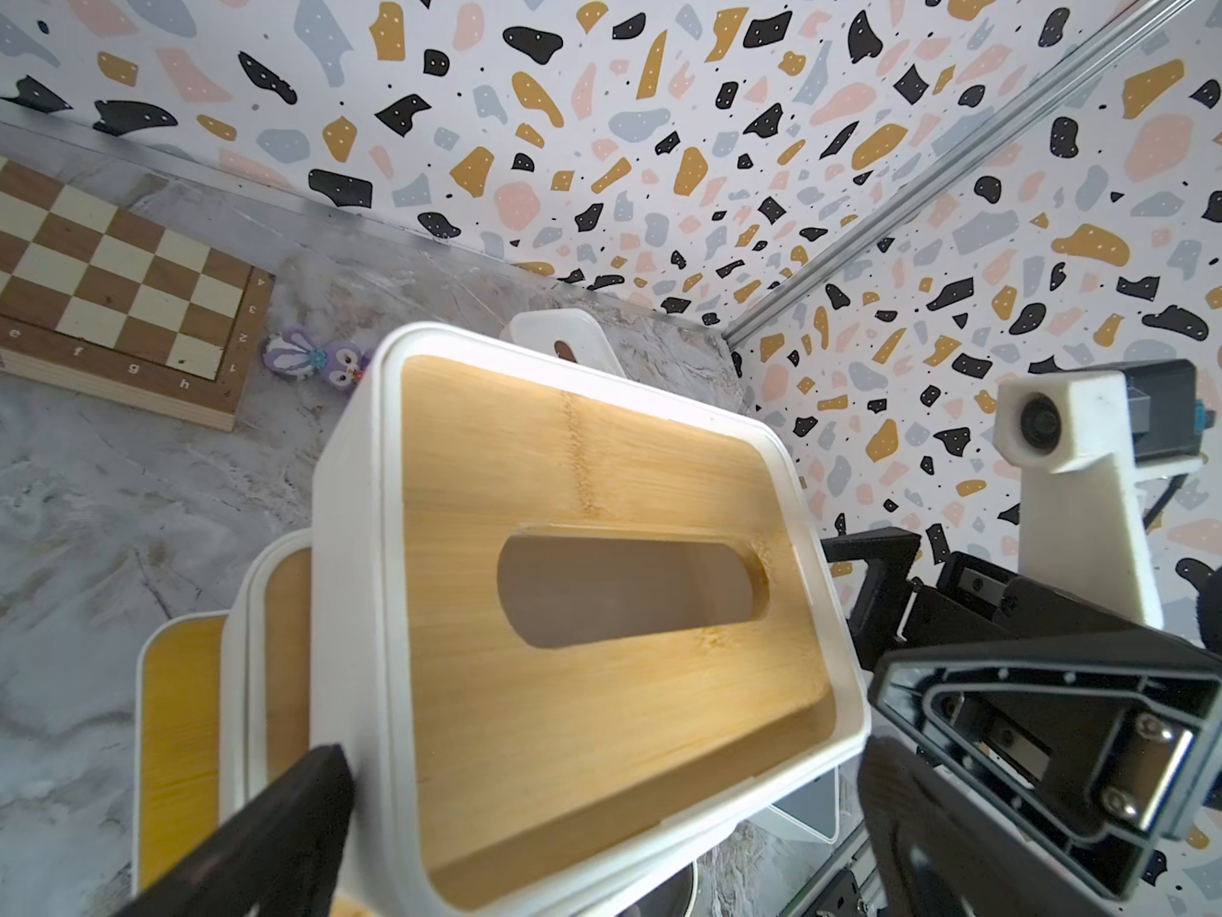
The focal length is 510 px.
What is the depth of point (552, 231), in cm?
63.0
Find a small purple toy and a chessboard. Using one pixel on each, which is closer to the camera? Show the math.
Small purple toy: at (295, 358), depth ≈ 39.5 cm
Chessboard: at (35, 281), depth ≈ 30.3 cm
Compare the depths: 30.3 < 39.5
Closer to the camera: chessboard
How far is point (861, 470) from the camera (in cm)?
82.1
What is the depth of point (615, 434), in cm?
16.8
